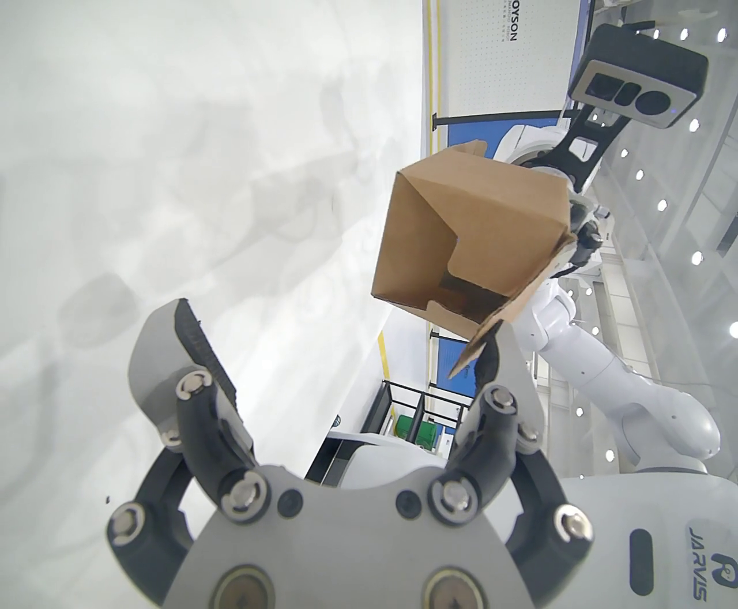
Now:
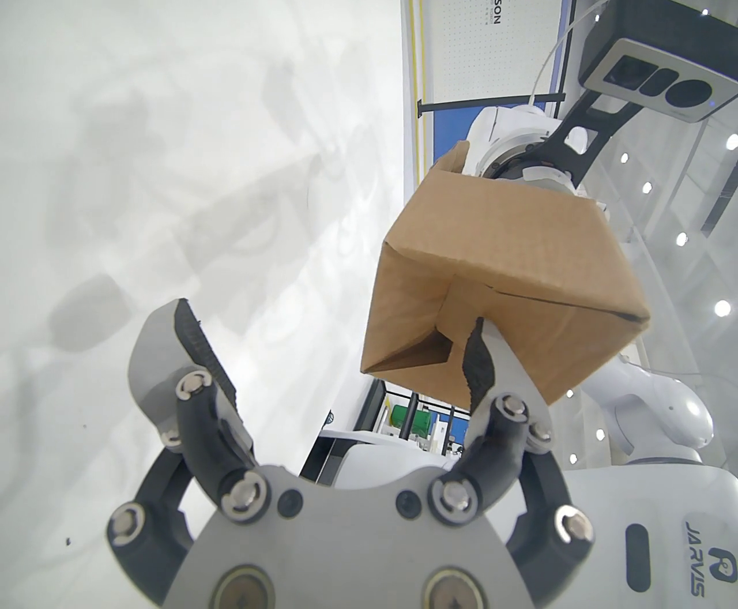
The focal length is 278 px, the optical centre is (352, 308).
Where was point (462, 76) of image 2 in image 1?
[477, 91]
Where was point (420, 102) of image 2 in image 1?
[435, 116]
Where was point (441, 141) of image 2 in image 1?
hidden
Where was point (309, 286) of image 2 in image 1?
[330, 284]
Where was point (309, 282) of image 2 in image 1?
[330, 281]
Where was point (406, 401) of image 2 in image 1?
[411, 412]
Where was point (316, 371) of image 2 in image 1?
[331, 367]
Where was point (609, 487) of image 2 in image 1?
[615, 493]
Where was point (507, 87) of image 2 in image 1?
[521, 103]
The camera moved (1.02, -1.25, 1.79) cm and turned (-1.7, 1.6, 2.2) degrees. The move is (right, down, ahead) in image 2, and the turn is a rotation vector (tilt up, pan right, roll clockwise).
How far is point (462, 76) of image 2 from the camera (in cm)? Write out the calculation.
Same point in image 1: (477, 91)
Lens distortion: too large to triangulate
Depth ≈ 221.9 cm
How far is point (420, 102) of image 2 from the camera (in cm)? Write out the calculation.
Same point in image 1: (435, 116)
Lens distortion: small
Without the rotation = (435, 116) rotated by (1.7, -1.6, -2.2) degrees = (421, 102)
Shift in x = 421 - 420 = 1 px, too small to triangulate
Depth ≈ 245.5 cm
